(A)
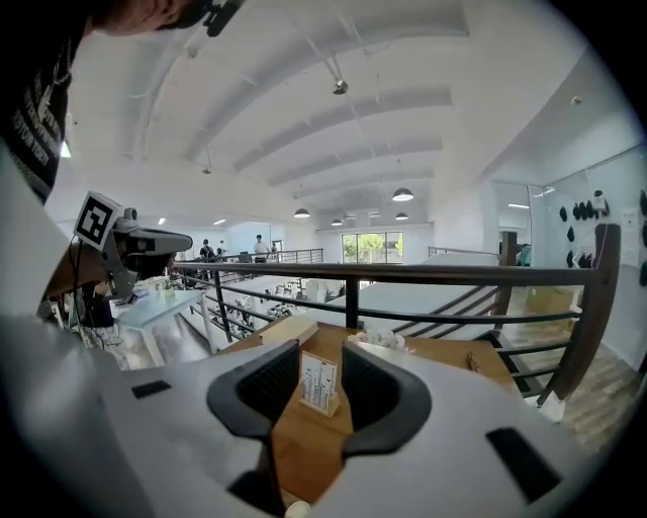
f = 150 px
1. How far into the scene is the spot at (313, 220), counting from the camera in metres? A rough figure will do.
6.1
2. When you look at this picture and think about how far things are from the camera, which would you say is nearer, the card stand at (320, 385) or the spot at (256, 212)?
card stand at (320, 385)
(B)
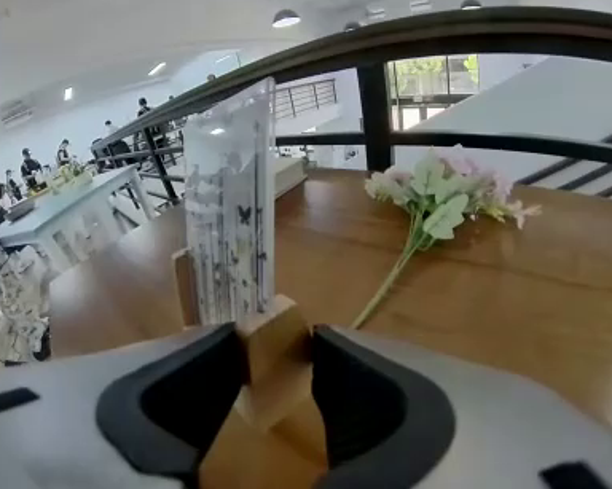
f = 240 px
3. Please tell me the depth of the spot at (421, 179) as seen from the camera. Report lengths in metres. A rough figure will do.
0.3
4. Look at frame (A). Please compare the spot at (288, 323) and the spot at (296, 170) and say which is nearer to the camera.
spot at (288, 323)
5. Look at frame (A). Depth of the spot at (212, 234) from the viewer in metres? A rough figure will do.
5.1
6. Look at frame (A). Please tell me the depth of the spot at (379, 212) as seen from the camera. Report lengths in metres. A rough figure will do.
5.7
